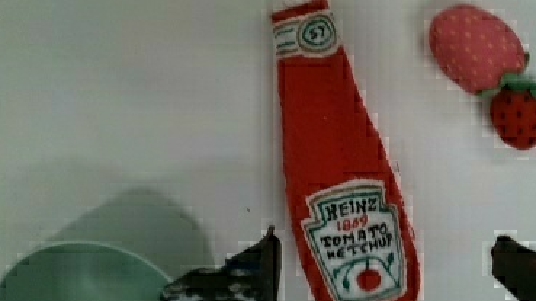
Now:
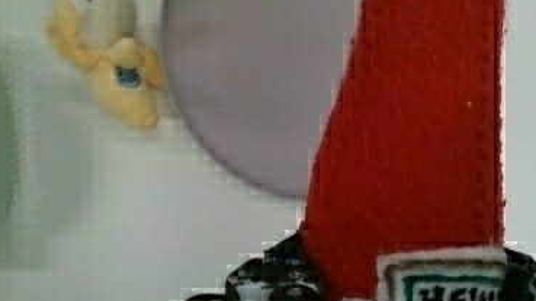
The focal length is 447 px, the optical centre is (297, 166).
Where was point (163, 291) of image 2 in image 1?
out of view
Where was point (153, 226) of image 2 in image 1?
out of view
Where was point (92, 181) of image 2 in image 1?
out of view
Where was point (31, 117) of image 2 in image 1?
out of view
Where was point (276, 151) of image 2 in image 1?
out of view
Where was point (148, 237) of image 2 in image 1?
out of view
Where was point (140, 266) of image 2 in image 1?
out of view
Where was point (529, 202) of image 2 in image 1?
out of view
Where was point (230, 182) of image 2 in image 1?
out of view
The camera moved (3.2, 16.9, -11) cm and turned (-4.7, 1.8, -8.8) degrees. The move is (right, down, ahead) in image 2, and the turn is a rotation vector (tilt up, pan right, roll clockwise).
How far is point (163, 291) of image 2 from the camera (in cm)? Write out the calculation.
In image 1: out of view, so can't triangulate
Depth by eye ≈ 36.8 cm
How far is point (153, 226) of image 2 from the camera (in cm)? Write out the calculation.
In image 1: out of view, so can't triangulate
Depth by eye ≈ 37.4 cm
